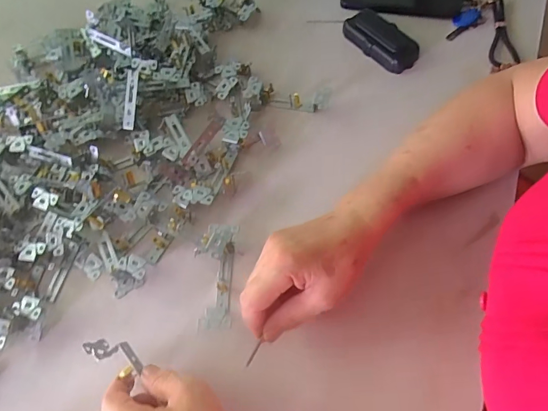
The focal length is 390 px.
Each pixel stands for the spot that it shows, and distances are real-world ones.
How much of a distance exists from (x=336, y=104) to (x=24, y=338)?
1.413 feet

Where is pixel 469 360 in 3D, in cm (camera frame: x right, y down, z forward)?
(18.0, 14.3, 35.0)

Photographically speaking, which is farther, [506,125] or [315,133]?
[315,133]

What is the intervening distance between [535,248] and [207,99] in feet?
1.344

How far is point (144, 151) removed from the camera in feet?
1.534

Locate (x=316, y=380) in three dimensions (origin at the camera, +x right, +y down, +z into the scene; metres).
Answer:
(0.040, 0.163, 0.362)

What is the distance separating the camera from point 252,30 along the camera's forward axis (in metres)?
0.573

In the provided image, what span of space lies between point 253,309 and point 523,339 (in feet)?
0.635

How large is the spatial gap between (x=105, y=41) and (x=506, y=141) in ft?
1.643

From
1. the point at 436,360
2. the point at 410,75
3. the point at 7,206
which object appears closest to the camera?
the point at 436,360

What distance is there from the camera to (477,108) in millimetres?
372

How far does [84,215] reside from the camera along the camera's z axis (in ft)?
1.441

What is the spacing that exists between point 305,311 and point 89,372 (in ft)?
0.751

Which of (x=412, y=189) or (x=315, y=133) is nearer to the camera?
(x=412, y=189)

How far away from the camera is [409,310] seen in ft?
1.191

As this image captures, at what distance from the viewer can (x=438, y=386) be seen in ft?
1.137

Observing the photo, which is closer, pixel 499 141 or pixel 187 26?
pixel 499 141

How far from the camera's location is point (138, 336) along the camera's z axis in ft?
1.333

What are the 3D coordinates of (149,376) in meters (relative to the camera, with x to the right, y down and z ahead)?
(-0.106, 0.147, 0.341)

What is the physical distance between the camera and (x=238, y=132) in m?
0.466

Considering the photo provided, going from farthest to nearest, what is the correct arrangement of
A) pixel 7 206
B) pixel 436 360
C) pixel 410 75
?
pixel 410 75
pixel 7 206
pixel 436 360

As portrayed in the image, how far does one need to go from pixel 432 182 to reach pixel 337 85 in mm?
215

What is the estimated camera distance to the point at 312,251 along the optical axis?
0.323 meters
